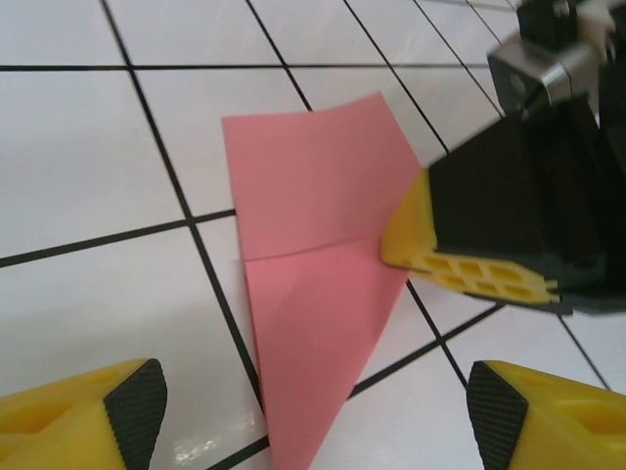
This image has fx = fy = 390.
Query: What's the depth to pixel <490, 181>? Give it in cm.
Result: 12.8 centimetres from the camera.
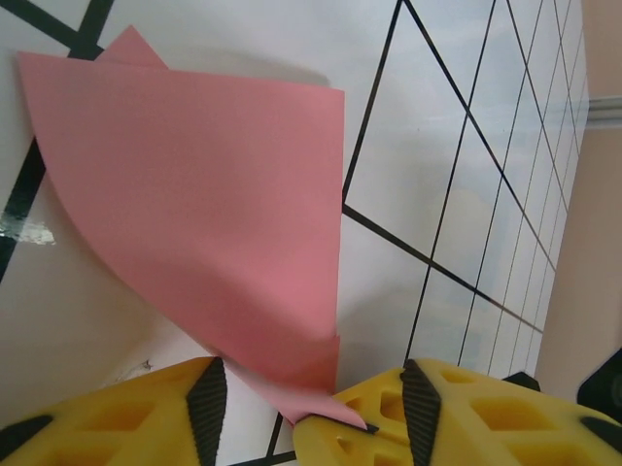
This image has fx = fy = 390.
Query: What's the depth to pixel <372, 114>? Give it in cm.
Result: 16.2 centimetres from the camera.
